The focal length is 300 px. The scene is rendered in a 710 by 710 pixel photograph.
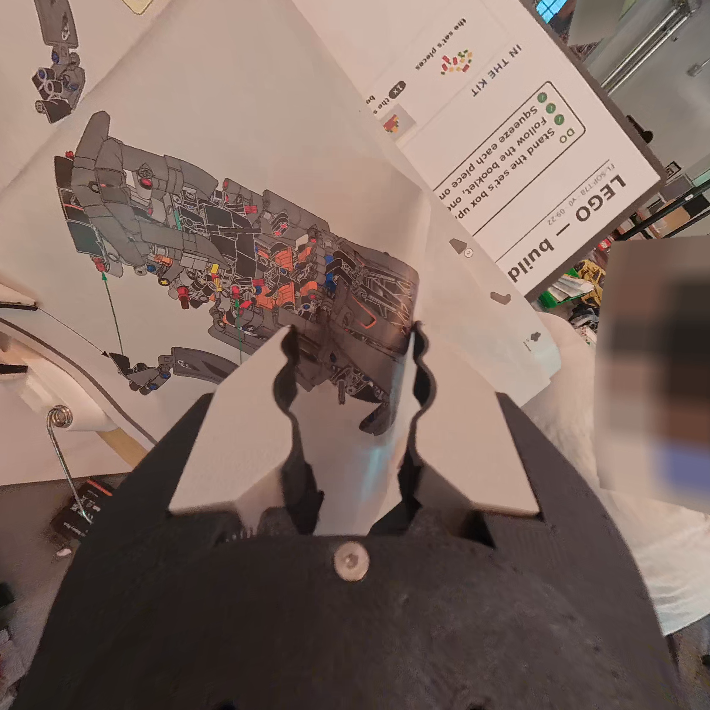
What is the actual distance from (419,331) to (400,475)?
0.088 metres

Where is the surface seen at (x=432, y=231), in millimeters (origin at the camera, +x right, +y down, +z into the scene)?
(38, -60, 145)

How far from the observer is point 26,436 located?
26.1cm

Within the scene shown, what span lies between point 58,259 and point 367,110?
0.151m

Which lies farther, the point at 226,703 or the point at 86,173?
the point at 86,173

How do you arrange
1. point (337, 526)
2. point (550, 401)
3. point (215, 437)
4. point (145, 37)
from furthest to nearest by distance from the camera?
point (550, 401)
point (337, 526)
point (145, 37)
point (215, 437)

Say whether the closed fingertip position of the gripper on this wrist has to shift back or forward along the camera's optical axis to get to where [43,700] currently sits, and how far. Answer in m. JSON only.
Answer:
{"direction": "back", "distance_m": 0.113}

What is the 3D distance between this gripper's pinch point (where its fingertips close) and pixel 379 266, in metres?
0.031

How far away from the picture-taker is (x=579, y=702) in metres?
0.037

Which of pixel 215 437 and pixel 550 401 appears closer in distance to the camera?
pixel 215 437

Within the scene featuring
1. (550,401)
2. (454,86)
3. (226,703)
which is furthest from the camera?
(550,401)

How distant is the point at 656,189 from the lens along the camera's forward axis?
0.141 meters

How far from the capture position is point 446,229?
146 mm

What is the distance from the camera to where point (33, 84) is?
12.9 cm

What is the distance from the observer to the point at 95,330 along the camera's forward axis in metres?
0.143

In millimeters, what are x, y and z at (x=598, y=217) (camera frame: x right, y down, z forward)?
(118, -67, 144)

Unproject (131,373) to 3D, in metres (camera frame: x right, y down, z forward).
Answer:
(-0.112, 0.009, 0.149)

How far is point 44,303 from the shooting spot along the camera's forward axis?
0.459 feet

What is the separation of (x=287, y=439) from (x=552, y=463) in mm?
64

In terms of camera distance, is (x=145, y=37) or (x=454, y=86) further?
(x=454, y=86)

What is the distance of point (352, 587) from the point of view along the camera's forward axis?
46 millimetres

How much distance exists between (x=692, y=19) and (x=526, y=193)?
834.8cm

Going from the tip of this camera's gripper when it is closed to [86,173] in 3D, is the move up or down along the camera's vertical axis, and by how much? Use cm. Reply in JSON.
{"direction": "up", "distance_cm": 5.9}

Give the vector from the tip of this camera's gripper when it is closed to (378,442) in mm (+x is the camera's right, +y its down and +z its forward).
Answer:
(12, 62, 8)

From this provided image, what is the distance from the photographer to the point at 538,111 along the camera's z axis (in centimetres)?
14.0

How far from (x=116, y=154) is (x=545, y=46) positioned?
0.195 m

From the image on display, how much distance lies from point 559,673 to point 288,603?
3.7 cm
